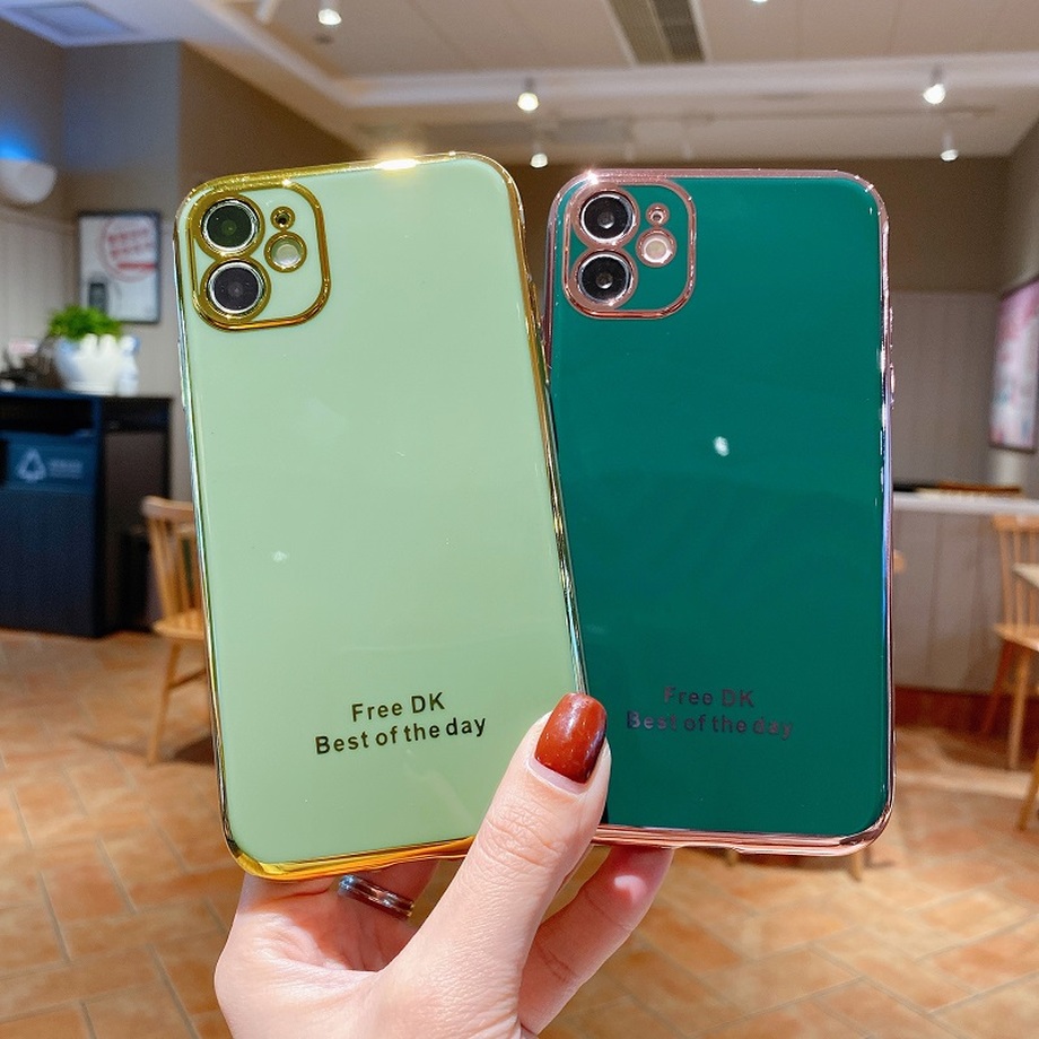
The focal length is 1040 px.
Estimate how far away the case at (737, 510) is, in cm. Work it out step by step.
Edge pixels: (716, 173), (720, 847)
Real size ≈ 15.6 cm
Size in the image = √((720 − 716)² + (847 − 173)²) = 674 px
Depth = focal length × real size / size in the image = 1040 × 15.6 / 674 = 24.1 cm
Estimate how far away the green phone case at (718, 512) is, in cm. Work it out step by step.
Edge pixels: (714, 170), (723, 845)
Real size ≈ 15.6 cm
Size in the image = √((723 − 714)² + (845 − 170)²) = 675 px
Depth = focal length × real size / size in the image = 1040 × 15.6 / 675 = 24.0 cm
